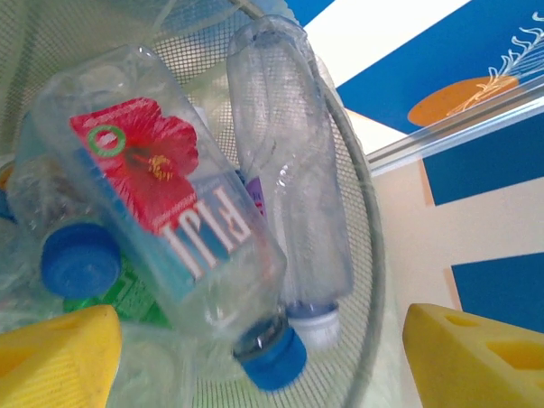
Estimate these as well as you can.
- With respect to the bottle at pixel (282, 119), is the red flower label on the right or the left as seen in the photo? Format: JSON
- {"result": "left"}
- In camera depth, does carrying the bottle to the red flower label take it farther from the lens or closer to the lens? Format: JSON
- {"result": "closer"}
